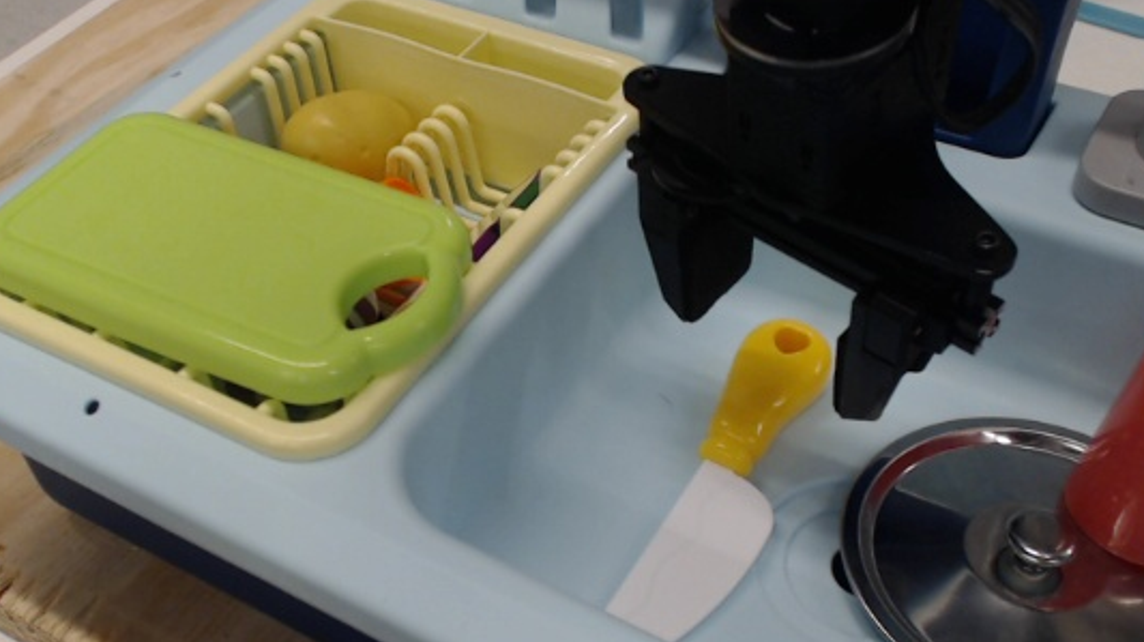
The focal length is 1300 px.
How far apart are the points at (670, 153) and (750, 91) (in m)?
0.047
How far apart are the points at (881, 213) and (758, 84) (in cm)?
3.9
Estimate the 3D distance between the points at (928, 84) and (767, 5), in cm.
5.3
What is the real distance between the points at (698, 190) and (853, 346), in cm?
5.4
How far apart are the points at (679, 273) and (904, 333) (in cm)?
6.9
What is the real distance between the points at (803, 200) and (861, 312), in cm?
2.8
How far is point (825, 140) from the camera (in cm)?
26.6
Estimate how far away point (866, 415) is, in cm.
31.8
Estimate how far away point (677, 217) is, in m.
0.318
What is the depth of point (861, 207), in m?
0.282
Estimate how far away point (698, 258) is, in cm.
33.7
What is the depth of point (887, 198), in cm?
28.2
